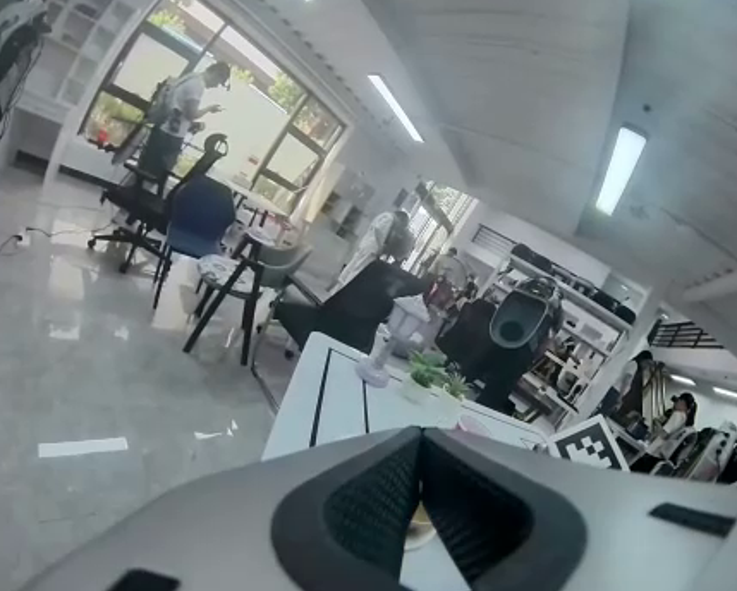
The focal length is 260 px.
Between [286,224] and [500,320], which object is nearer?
[500,320]

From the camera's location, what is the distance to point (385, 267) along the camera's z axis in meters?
1.121

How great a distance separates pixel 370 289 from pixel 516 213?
3.589m

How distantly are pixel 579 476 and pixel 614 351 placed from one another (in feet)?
13.027

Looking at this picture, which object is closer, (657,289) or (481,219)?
(657,289)

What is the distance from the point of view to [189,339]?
1333mm

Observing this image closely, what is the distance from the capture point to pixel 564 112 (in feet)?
5.148

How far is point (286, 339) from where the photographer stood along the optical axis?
2028 mm

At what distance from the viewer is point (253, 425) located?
1.162 meters

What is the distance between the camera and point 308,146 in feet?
13.881

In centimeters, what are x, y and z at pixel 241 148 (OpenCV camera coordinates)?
(-187.7, -209.0, 340.0)

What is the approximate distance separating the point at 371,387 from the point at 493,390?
61.53 inches

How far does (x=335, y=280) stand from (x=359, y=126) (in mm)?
3486

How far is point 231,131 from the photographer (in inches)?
125.11

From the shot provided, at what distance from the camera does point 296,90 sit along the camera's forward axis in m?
3.461

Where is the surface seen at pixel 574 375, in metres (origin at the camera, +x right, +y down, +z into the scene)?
(2.760, 1.094, 2.747)

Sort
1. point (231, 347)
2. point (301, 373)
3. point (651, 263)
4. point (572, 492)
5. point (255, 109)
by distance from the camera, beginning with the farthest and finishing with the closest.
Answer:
point (255, 109) → point (651, 263) → point (231, 347) → point (301, 373) → point (572, 492)

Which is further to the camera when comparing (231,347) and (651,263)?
(651,263)

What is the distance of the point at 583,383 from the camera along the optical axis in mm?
2669

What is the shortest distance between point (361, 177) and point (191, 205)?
11.350 feet

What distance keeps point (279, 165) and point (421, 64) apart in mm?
2768

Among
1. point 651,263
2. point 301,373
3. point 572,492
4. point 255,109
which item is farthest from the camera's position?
point 255,109

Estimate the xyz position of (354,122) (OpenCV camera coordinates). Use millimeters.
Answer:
(-333, -3086, 4241)
